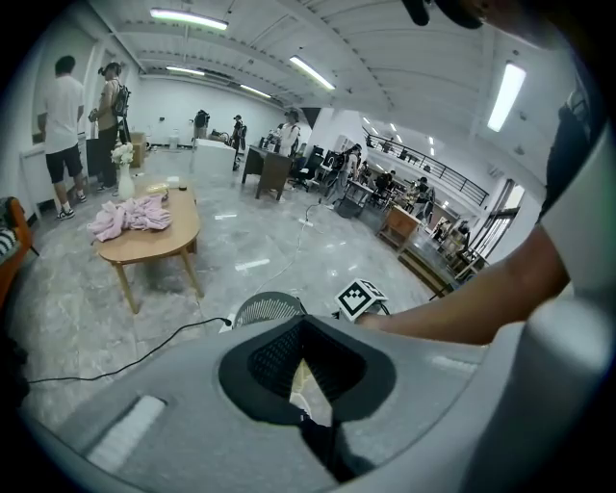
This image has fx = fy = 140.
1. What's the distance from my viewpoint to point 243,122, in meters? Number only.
3.923
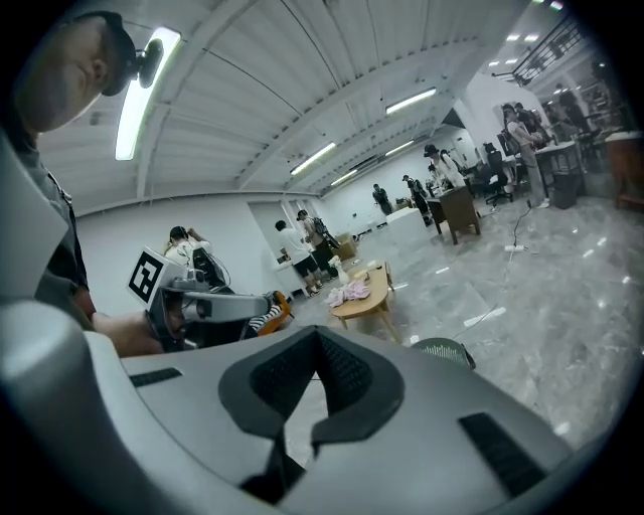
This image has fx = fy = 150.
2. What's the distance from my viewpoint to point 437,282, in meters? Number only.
1.449
